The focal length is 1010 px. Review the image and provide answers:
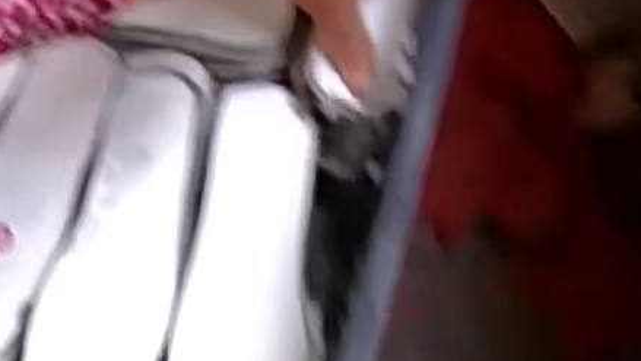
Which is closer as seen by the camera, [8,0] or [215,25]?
[8,0]

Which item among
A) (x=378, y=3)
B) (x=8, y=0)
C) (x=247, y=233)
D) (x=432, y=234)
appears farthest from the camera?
(x=432, y=234)

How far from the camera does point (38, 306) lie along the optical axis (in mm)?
533

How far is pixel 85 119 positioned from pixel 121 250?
0.083 meters

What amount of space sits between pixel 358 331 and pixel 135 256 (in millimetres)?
147

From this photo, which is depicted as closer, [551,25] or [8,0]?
[8,0]

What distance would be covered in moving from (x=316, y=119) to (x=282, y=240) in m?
0.074

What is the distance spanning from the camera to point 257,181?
0.569 meters

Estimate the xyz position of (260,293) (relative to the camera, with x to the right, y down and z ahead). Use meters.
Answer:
(-0.033, 0.061, 0.549)

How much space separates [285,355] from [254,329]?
0.022 meters

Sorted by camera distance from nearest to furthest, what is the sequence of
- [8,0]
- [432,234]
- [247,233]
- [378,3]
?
[8,0] < [247,233] < [378,3] < [432,234]

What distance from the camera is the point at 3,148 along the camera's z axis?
1.866 feet

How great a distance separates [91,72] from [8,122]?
57 mm

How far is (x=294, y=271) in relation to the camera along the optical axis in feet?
1.820

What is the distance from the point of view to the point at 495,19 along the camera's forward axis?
860 millimetres

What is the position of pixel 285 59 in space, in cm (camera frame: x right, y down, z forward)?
(-2.1, -7.3, 60.7)

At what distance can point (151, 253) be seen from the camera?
0.554 meters

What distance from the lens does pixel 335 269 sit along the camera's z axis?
71.0 centimetres

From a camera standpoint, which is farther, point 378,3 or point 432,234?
point 432,234

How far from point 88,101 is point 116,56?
0.041m

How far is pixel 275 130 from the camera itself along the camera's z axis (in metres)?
0.577

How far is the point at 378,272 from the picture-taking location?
0.486 meters

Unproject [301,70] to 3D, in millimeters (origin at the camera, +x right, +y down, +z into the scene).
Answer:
(-11, -63, 583)
